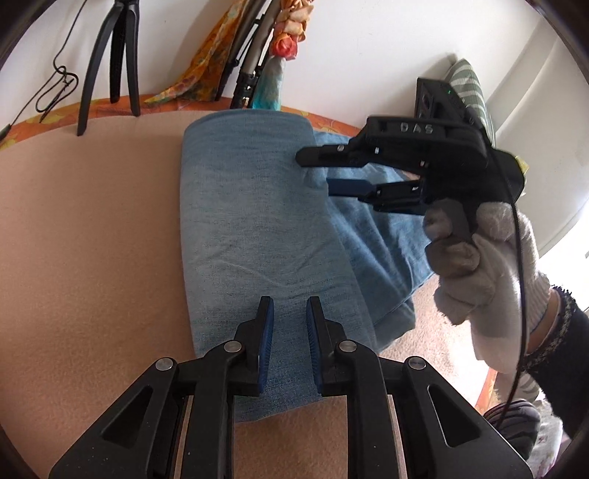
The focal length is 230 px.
Which of these is closer to the viewer: point (421, 303) or point (414, 96)?
Answer:
point (421, 303)
what's the real distance point (355, 205) to point (305, 265)
Measure in inches.
Answer:
5
Camera-to-point (169, 381) range? Measure in inches.
Answer:
2
Range to point (455, 131)? Measure in inches.
Answer:
4
What depth would a depth sensor at the camera report for point (248, 113)? Measure in inches.
Answer:
7
